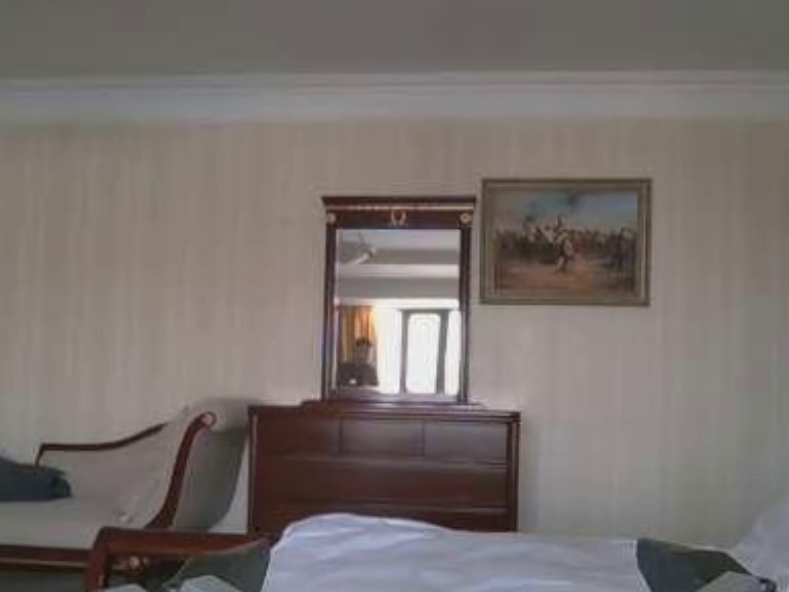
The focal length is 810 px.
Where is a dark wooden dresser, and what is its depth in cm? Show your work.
Location: (437, 463)
Edges: (251, 468), (517, 468)
Apparent size = 517 - 251 = 266 px
Real size ≈ 108.8 cm
Depth = focal length × real size / apparent size = 810 × 108.8 / 266 = 331.3 cm
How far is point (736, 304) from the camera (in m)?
3.592
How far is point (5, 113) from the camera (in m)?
3.929
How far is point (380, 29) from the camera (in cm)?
327.0
